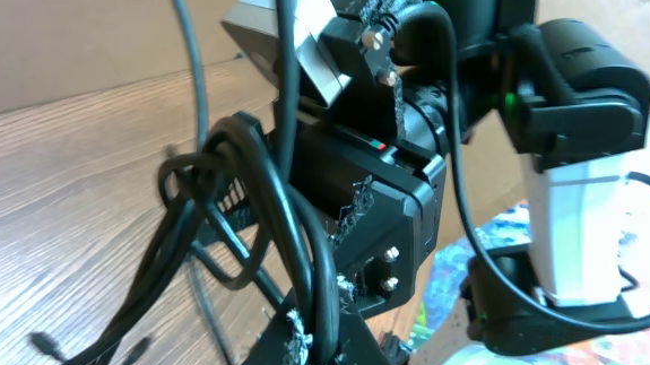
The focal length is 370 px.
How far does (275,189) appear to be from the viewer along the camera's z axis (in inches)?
3.44

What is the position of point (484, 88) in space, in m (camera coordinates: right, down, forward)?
(0.094, -0.056, 0.216)

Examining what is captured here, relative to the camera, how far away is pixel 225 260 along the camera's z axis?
64.1 centimetres

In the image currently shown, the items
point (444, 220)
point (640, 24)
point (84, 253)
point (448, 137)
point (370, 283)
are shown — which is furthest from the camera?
point (444, 220)

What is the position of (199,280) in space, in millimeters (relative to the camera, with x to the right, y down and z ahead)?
(-203, 159, 596)

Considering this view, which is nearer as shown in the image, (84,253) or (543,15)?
(84,253)

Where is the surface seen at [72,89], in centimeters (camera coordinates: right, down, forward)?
(-44.8, -16.5, 64.1)

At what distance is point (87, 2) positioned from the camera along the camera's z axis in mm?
527

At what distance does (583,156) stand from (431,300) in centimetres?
109.3

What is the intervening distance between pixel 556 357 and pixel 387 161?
1.260 meters

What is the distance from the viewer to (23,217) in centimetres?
49.8

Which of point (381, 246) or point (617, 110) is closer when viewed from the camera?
point (381, 246)

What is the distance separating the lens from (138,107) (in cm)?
73.1

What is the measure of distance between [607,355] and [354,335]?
131.1 cm

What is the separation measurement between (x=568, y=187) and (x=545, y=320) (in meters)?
0.142

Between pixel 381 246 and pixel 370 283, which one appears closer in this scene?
pixel 381 246

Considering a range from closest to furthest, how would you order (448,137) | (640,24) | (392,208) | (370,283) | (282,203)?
(282,203) < (392,208) < (370,283) < (448,137) < (640,24)

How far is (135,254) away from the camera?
22.03 inches

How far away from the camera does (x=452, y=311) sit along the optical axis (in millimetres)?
426

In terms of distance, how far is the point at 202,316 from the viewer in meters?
0.566

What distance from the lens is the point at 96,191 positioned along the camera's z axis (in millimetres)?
580

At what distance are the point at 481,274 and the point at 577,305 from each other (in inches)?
3.22

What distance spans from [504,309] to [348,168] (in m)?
0.258
